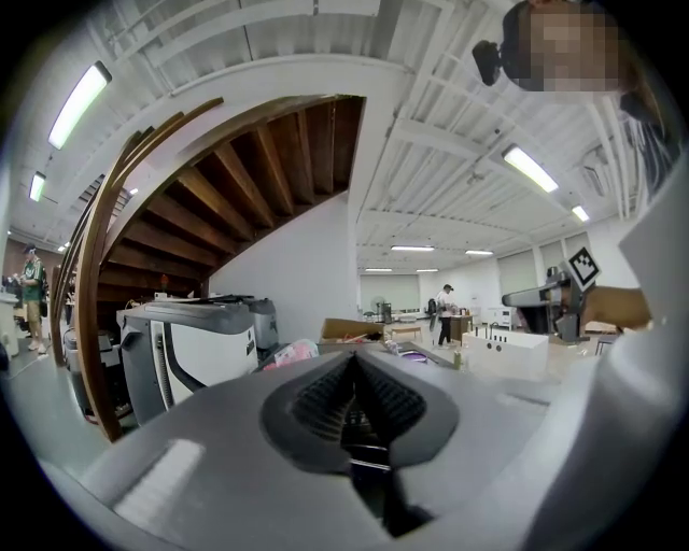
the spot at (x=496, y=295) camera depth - 4.17m.
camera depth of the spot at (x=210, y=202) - 0.92m.
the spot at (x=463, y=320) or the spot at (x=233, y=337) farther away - The spot at (x=463, y=320).
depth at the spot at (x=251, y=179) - 1.11m.
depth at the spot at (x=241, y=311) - 0.74m.
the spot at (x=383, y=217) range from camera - 2.78m.
